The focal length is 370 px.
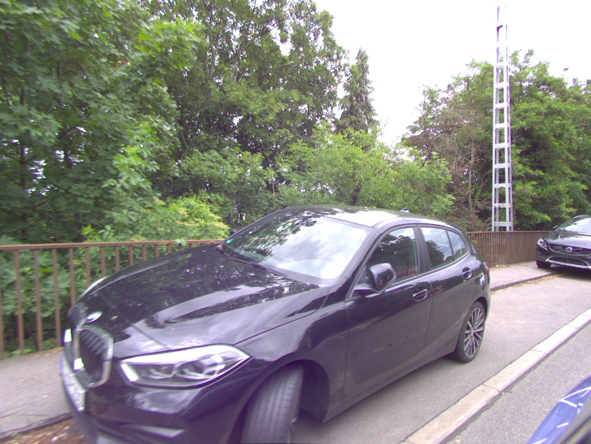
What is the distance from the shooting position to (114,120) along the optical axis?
20.7 feet

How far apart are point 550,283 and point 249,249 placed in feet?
25.7

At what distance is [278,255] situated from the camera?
402 centimetres

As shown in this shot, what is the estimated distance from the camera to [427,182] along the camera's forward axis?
12183 millimetres

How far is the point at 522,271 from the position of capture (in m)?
9.32

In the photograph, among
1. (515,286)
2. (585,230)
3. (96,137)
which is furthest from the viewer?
(585,230)

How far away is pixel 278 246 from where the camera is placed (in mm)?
3874

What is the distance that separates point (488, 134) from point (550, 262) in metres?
8.02

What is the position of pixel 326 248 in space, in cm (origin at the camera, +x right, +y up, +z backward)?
(34, -28, -413)

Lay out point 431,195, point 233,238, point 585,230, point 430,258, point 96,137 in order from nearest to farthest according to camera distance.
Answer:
point 233,238
point 430,258
point 96,137
point 585,230
point 431,195

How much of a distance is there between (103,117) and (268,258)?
3211mm

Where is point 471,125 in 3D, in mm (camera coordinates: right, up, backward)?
(7091, 3725, -15125)

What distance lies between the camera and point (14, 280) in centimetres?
365

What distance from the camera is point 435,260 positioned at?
3.92 metres

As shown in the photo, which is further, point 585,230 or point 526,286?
point 585,230

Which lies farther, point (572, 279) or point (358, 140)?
point (358, 140)

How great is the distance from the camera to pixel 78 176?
5.13 metres

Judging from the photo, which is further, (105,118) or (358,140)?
(358,140)

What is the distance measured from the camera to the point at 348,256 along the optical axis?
15.3 feet

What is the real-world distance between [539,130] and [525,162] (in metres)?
1.79

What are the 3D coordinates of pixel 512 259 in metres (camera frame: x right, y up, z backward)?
(6.48, -1.07, -11.31)

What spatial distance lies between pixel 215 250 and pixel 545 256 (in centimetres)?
1013

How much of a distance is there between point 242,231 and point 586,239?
965 centimetres
